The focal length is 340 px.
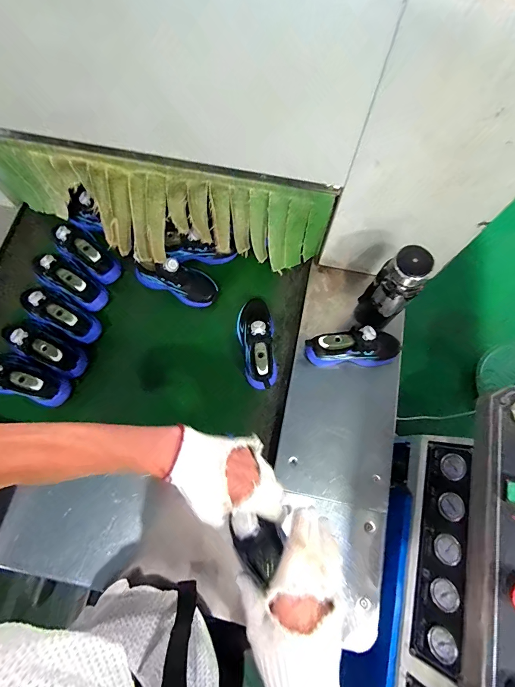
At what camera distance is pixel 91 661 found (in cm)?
31.3

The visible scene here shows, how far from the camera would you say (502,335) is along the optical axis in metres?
1.45

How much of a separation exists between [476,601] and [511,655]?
64mm

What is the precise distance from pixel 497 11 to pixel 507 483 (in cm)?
54.4

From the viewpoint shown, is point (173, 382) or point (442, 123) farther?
point (173, 382)

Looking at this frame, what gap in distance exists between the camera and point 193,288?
797 mm

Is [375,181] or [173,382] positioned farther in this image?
[173,382]

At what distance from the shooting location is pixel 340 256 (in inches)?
31.45

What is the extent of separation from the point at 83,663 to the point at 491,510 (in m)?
0.51

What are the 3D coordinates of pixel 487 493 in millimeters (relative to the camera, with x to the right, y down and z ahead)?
(327, 212, 484)

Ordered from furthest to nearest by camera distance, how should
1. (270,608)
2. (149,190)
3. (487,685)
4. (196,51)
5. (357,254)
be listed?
(357,254) > (149,190) > (196,51) > (487,685) > (270,608)

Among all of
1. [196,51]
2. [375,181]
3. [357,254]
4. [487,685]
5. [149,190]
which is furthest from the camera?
[357,254]

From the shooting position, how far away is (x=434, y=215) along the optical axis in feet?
2.03

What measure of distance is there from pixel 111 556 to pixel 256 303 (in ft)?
1.93

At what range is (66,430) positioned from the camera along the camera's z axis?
379 mm

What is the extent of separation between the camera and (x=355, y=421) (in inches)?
29.13

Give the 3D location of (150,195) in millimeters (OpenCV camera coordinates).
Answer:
(-219, -304, 698)

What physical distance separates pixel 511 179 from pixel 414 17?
283 mm

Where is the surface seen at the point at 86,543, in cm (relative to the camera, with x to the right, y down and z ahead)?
(-32.8, 38.3, 65.3)

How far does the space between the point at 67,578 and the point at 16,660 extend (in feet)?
1.59

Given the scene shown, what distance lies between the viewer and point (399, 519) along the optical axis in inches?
31.02

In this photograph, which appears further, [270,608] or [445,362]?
[445,362]

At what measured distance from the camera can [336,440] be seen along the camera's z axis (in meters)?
0.73
